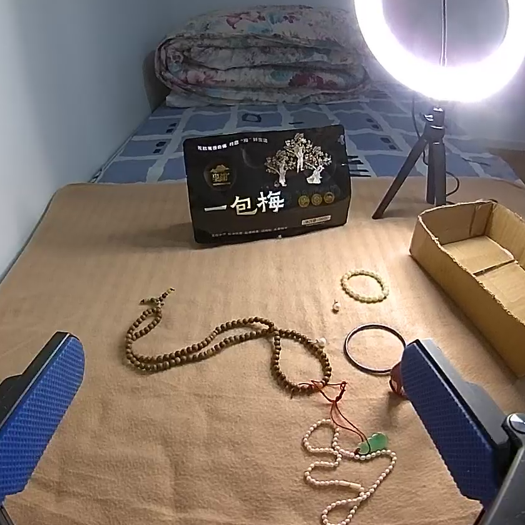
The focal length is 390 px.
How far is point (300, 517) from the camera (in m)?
0.240
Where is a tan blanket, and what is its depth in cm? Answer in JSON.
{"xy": [175, 460], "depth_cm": 29.0}
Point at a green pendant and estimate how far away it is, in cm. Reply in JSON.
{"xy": [375, 443], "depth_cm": 28.7}
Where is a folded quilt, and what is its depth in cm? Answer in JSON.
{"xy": [261, 53], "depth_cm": 115.4}
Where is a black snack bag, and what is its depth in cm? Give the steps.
Location: (268, 184)
Endpoints: (187, 193), (349, 173)
Size in the image = sqrt((349 - 187)^2 + (193 - 173)^2) = 163 px
True size: about 23.8 cm
Distance from the camera = focal length * true size / size in the image = 390 * 23.8 / 163 = 56.9 cm
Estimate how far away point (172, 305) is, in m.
0.458
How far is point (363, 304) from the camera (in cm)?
44.1
